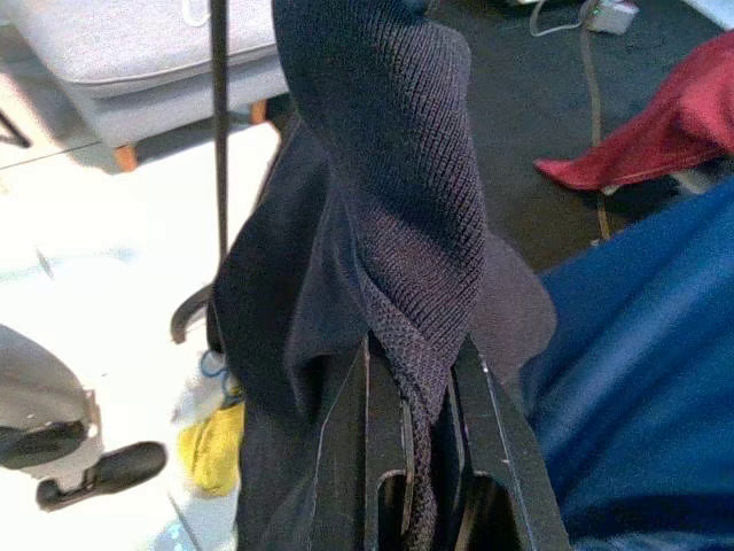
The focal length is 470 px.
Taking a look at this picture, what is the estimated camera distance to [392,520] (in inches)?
2.60

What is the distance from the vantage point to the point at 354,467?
0.215ft

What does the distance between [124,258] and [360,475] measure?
101.6 centimetres

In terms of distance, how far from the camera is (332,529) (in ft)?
0.203

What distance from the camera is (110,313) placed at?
88.9 centimetres

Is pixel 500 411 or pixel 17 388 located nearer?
pixel 500 411

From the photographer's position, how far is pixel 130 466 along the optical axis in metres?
0.751

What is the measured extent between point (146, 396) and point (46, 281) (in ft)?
1.011

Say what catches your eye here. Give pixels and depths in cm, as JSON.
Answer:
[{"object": "black knit fabric", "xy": [403, 229], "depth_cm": 8.0}]

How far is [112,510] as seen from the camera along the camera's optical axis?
0.736 metres

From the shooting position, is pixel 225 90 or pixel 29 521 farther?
pixel 29 521

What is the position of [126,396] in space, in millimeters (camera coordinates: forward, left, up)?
(826, 433, -227)

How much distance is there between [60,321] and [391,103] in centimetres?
98.4

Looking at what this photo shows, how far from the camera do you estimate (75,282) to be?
90.1 cm

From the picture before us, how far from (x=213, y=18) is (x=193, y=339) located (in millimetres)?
618

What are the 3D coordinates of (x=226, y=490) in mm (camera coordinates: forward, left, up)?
(779, 239, -373)

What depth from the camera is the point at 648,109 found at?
1.148m
